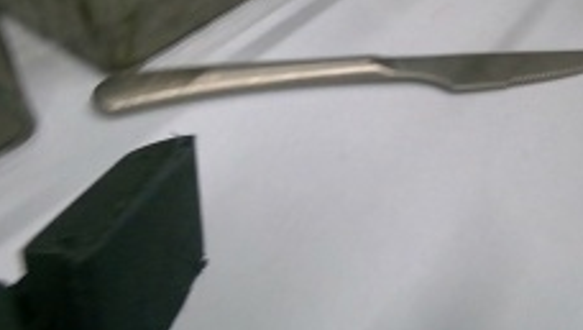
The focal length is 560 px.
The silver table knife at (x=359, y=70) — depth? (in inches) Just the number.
8.8
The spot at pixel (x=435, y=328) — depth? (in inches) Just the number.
6.1
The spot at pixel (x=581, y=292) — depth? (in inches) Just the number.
6.4
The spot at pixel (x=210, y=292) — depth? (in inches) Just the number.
6.4
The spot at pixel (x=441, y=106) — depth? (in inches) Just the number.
8.6
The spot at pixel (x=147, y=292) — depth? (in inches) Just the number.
3.1
